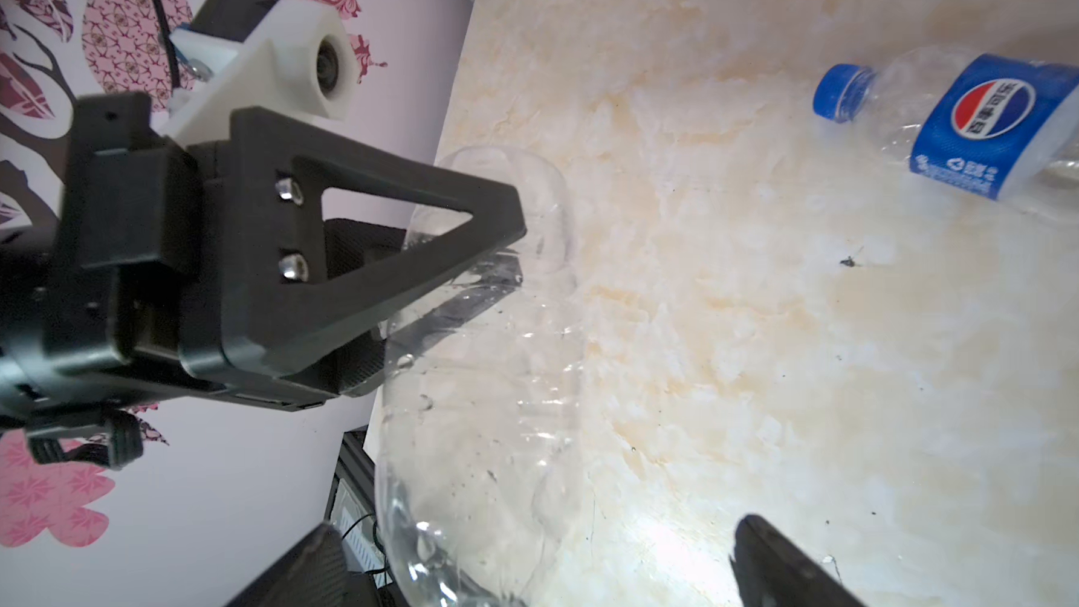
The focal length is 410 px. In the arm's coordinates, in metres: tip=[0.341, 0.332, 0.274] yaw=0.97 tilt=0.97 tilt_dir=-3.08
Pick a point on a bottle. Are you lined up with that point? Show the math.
Bottle: pixel (963, 128)
Where the gripper would land, going straight down: (780, 454)
Error right in the image ~ 0.113 m
Error up in the image ~ 0.156 m
Image right, in the arm's axes = (cos(yaw), sin(yaw)) = (cos(0.97), sin(0.97)) = (0.565, 0.825)
Image up, in the arm's axes = (-sin(yaw), cos(yaw)) = (-0.825, 0.565)
Move = error right * image right + error up * image up = 0.113 * (0.565, 0.825) + 0.156 * (-0.825, 0.565) = (-0.065, 0.181) m
Goal = tip + move = (0.341, 0.332) + (-0.065, 0.181) = (0.276, 0.513) m
Distance to move = sqrt((-0.065)**2 + 0.181**2) = 0.192 m
Lined up (within 0.02 m)? 0.192 >= 0.02, so no
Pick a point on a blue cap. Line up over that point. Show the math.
Blue cap: pixel (842, 88)
Where the gripper would land, going straight down: (780, 454)
Error right in the image ~ 0.071 m
Error up in the image ~ 0.212 m
Image right, in the arm's axes = (cos(yaw), sin(yaw)) = (cos(0.97), sin(0.97)) = (0.565, 0.825)
Image up, in the arm's axes = (-sin(yaw), cos(yaw)) = (-0.825, 0.565)
Move = error right * image right + error up * image up = 0.071 * (0.565, 0.825) + 0.212 * (-0.825, 0.565) = (-0.135, 0.178) m
Goal = tip + move = (0.341, 0.332) + (-0.135, 0.178) = (0.206, 0.510) m
Distance to move = sqrt((-0.135)**2 + 0.178**2) = 0.223 m
Lined up before moving (within 0.02 m)? 0.223 >= 0.02, so no
